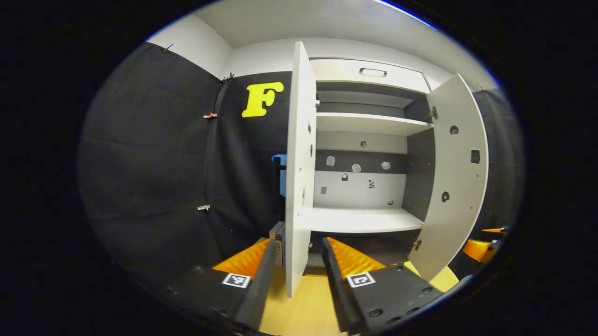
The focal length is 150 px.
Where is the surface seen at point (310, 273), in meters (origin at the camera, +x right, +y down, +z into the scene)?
(0.069, 0.605, 0.587)

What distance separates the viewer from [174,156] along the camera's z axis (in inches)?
24.77

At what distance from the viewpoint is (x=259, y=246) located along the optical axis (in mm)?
120

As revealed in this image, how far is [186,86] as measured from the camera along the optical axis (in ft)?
1.95

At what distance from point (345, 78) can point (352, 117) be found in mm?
181

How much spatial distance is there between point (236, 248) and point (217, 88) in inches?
55.91

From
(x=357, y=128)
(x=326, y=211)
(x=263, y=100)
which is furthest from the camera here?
(x=263, y=100)

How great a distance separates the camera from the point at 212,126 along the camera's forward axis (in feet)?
2.94

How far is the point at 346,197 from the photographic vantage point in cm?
74.4

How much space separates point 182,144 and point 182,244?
0.71 meters

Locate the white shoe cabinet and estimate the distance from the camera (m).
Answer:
[364,219], 0.566 m

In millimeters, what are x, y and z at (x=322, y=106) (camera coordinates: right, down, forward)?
(131, -383, 723)

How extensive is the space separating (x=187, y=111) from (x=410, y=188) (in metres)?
1.36

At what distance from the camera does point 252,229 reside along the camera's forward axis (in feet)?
3.12

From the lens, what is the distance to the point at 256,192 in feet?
3.02

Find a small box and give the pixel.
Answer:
(278, 242)

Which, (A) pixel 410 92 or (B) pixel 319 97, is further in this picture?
(B) pixel 319 97

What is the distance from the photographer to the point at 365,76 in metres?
0.41

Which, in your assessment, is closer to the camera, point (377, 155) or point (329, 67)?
point (329, 67)
